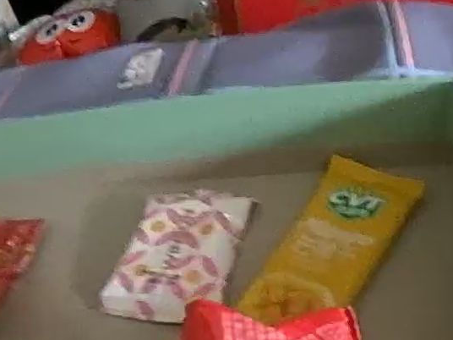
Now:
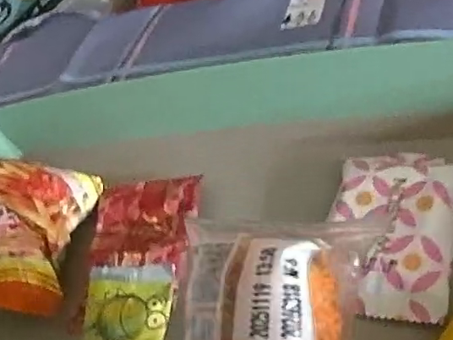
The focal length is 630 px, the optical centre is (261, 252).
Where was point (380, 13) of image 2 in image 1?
[203, 73]
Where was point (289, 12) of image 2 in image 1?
[127, 73]
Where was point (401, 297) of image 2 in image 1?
[180, 304]
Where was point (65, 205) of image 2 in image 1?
out of view
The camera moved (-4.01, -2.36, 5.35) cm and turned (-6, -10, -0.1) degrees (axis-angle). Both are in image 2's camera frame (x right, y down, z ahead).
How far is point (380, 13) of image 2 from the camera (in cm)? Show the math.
In image 1: (203, 73)
Lens distortion: too large to triangulate
Depth ≈ 35.6 cm
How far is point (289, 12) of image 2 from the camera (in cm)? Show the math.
In image 1: (127, 73)
Lens distortion: too large to triangulate
Depth ≈ 38.9 cm
